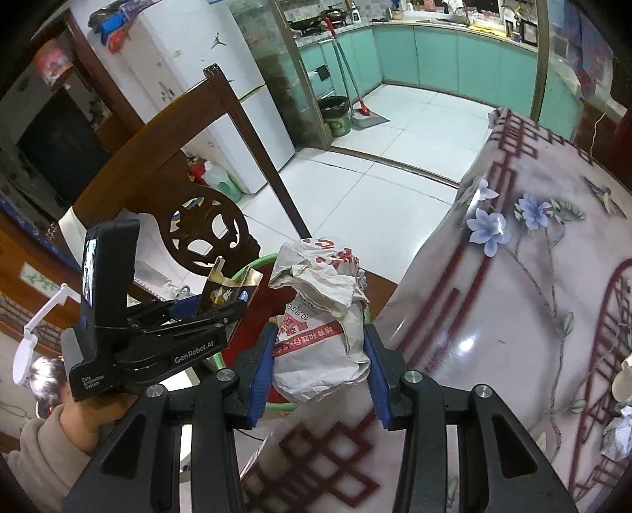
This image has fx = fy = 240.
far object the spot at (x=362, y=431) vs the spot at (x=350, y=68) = spot at (x=350, y=68)
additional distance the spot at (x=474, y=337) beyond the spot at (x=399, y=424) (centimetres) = 12
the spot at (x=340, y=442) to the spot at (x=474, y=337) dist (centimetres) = 15
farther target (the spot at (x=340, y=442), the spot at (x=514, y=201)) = spot at (x=514, y=201)
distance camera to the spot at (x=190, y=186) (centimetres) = 38
